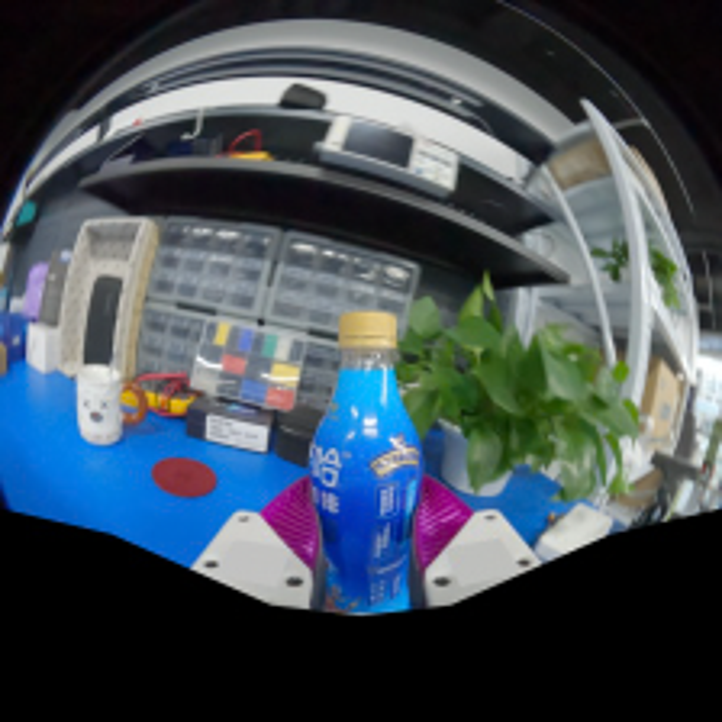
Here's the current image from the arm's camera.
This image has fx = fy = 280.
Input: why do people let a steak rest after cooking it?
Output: so the juices stay in the meat
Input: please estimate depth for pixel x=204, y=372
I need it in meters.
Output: 0.366
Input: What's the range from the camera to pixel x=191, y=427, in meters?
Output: 0.304
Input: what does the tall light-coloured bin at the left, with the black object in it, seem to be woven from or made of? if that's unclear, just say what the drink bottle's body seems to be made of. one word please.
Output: plastic
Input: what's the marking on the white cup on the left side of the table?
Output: it has a simple cartoon face with dark features on it.
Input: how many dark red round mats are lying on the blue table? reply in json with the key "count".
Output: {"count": 1}
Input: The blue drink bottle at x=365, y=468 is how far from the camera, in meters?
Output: 0.092
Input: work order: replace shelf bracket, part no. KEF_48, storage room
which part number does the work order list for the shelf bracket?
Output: the part number listed is KEF_48.
